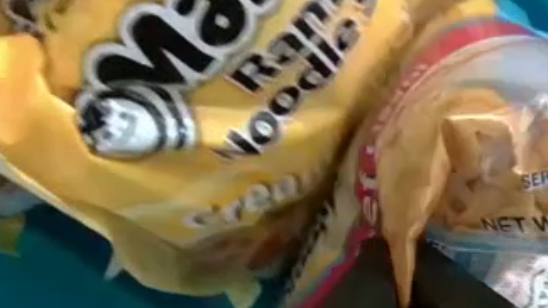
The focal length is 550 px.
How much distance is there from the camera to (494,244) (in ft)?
0.301

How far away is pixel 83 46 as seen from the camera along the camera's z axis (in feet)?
0.317

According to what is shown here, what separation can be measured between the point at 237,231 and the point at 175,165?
0.023 meters

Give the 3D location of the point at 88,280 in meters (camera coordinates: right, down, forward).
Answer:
(-0.050, 0.035, 0.158)

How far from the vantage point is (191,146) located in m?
0.103

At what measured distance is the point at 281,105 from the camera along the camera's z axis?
111 mm

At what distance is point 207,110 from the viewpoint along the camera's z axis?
104 mm

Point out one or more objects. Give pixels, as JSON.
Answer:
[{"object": "yellow noodle packet", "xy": [207, 44]}]

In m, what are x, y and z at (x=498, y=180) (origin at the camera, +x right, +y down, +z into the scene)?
(0.038, 0.004, 0.088)

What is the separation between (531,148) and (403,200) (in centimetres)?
2.3

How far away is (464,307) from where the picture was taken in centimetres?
7.4

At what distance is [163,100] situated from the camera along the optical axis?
10.1 centimetres

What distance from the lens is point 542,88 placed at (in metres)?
0.092

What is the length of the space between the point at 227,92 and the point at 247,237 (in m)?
0.034

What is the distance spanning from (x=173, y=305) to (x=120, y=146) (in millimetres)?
81
